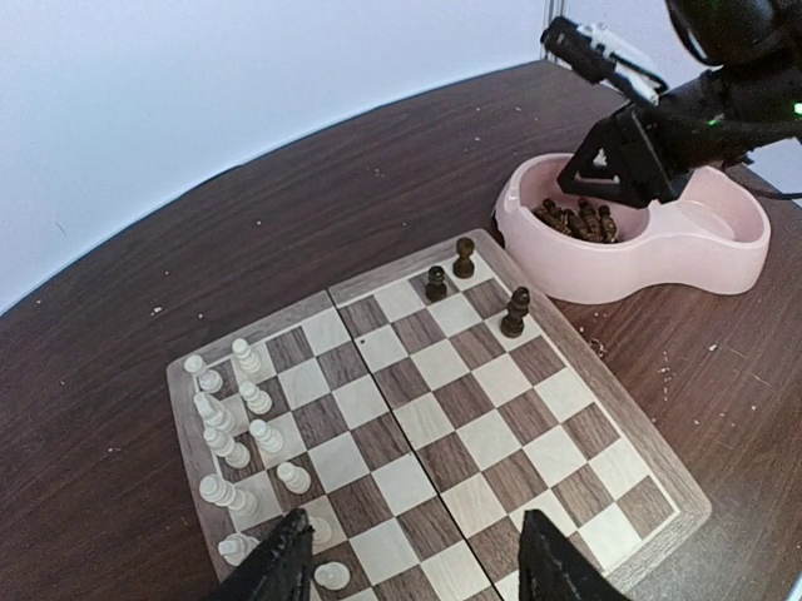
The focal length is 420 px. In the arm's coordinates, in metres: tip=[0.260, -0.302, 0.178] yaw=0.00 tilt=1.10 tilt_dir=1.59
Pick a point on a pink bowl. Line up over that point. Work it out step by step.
Pink bowl: at (703, 241)
Spot straight below the gripper: (426, 569)
Error right in the picture ≈ 0.246 m
Error up in the picture ≈ 0.224 m
Picture right, in the arm's axes = (cos(yaw), sin(yaw)) = (cos(0.00), sin(0.00)) = (1.000, 0.000)
Picture up, in the arm's axes = (-sin(yaw), cos(yaw)) = (0.000, 1.000)
Move = error right · picture right + error up · picture up = 0.246 · (1.000, 0.000) + 0.224 · (0.000, 1.000) = (0.246, 0.224) m
Goal = tip + move = (0.260, -0.302) + (0.246, 0.224) = (0.506, -0.078) m
Distance to move = √(0.246² + 0.224²) = 0.333 m
Lined up to begin with (within 0.02 m)? 0.333 ≥ 0.02, so no
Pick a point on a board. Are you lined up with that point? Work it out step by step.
Board: at (435, 426)
Spot straight below the gripper: (426, 569)
Error right in the picture ≈ 0.006 m
Error up in the picture ≈ 0.087 m
Picture right, in the arm's axes = (cos(yaw), sin(yaw)) = (cos(0.00), sin(0.00)) = (1.000, 0.000)
Picture up, in the arm's axes = (-sin(yaw), cos(yaw)) = (0.000, 1.000)
Move = error right · picture right + error up · picture up = 0.006 · (1.000, 0.000) + 0.087 · (0.000, 1.000) = (0.006, 0.087) m
Goal = tip + move = (0.260, -0.302) + (0.006, 0.087) = (0.266, -0.215) m
Distance to move = √(0.006² + 0.087²) = 0.087 m
Lined up (within 0.02 m)? 0.087 ≥ 0.02, so no
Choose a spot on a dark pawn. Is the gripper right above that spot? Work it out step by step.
Dark pawn: at (519, 303)
Spot straight below the gripper: (426, 569)
Error right in the picture ≈ 0.063 m
Error up in the picture ≈ 0.158 m
Picture right, in the arm's axes = (cos(yaw), sin(yaw)) = (cos(0.00), sin(0.00)) = (1.000, 0.000)
Picture up, in the arm's axes = (-sin(yaw), cos(yaw)) = (0.000, 1.000)
Move = error right · picture right + error up · picture up = 0.063 · (1.000, 0.000) + 0.158 · (0.000, 1.000) = (0.063, 0.158) m
Goal = tip + move = (0.260, -0.302) + (0.063, 0.158) = (0.323, -0.144) m
Distance to move = √(0.063² + 0.158²) = 0.170 m
Lined up (within 0.02 m)? 0.170 ≥ 0.02, so no
